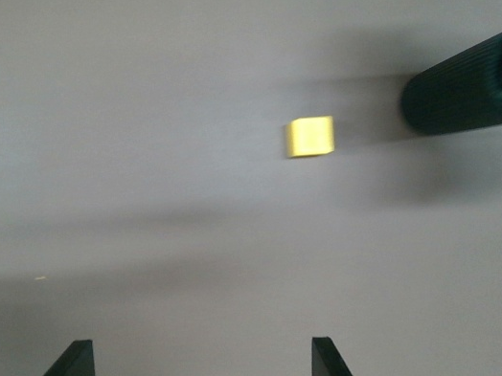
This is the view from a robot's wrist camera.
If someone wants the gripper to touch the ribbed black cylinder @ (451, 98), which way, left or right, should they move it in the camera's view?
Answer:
Right.
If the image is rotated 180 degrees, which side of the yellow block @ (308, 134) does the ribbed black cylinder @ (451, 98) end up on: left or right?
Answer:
Left.
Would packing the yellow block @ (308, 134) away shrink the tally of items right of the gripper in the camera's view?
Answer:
Yes.
